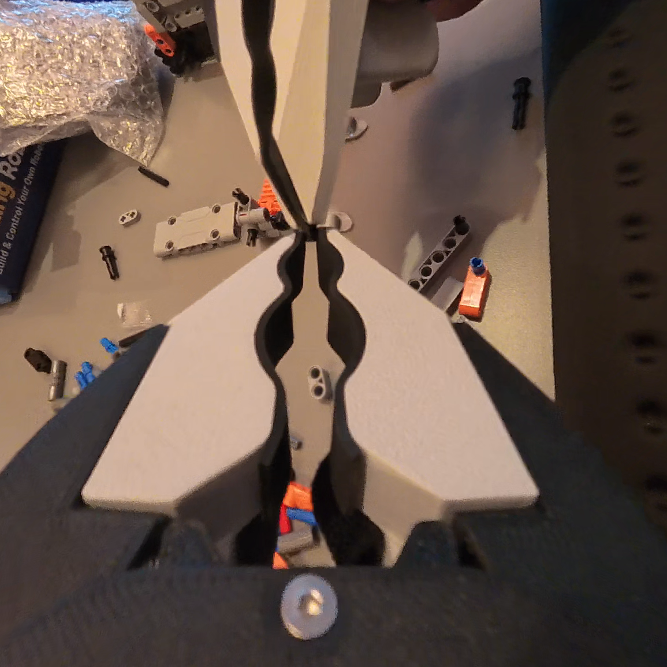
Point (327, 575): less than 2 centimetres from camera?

No.

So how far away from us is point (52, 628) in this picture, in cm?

5.0

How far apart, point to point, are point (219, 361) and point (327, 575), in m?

0.043

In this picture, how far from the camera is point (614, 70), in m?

0.179

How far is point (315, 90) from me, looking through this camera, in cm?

11.4

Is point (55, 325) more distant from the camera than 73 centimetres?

No.

